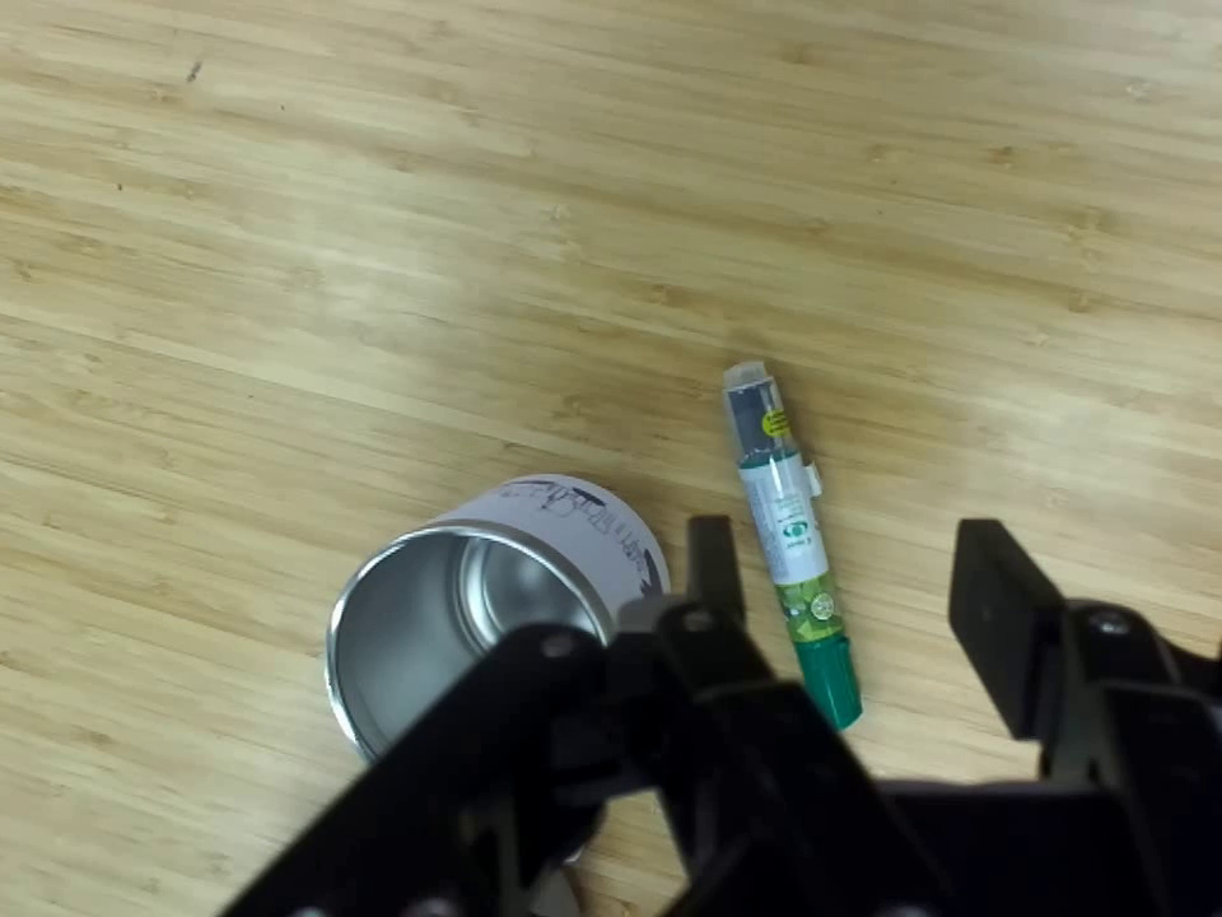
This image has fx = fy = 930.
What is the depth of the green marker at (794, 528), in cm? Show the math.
Actual span: about 12.8 cm
Edge pixels: (745, 363), (852, 721)
Span in the image = sqrt((852 - 745)^2 + (721 - 363)^2) = 374 px
Distance = focal length * actual span / span in the image = 930 * 12.8 / 374 = 31.8 cm
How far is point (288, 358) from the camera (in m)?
0.354
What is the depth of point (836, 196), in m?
0.310
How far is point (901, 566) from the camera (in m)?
0.325
